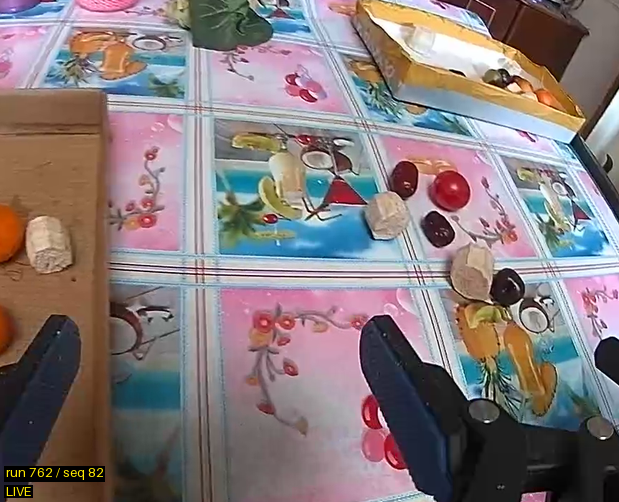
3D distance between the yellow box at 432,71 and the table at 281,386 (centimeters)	32.0
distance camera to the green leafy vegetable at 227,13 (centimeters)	38.5
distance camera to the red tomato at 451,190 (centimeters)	32.7
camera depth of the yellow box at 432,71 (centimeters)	38.8
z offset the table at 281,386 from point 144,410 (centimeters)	3.0
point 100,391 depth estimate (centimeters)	16.6
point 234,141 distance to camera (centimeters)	31.5
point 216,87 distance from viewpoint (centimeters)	35.2
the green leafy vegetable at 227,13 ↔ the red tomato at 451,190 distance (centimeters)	27.2
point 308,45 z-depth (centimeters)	44.7
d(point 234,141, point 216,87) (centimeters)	7.3
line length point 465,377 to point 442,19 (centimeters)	48.9
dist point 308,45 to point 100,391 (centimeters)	41.1
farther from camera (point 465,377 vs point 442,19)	point 442,19
